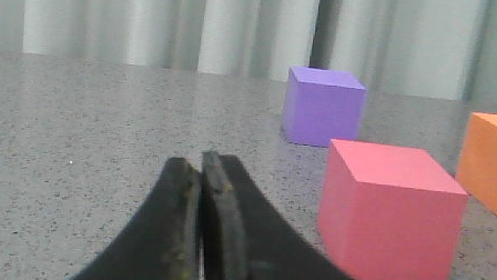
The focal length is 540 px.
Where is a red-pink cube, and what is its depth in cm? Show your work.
Position in the image: (389, 211)
Endpoints: (319, 205), (461, 226)
Size in pixels = sqrt((461 - 319)^2 + (226 - 205)^2) = 144 px
Physical size ≈ 8.4 cm
Depth = focal length * physical size / size in pixels = 540 * 8.4 / 144 = 31.5 cm
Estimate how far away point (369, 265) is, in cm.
30.3
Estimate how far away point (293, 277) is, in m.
0.071
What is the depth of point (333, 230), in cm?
32.6
